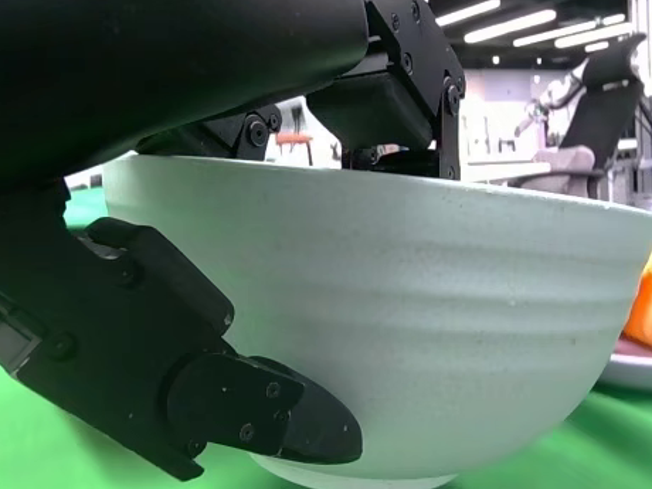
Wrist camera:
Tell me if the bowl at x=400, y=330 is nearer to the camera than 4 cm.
Nope

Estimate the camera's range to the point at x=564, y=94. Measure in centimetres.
Around 228.6 cm

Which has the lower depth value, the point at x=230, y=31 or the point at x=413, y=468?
The point at x=230, y=31

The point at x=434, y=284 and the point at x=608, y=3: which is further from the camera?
The point at x=608, y=3

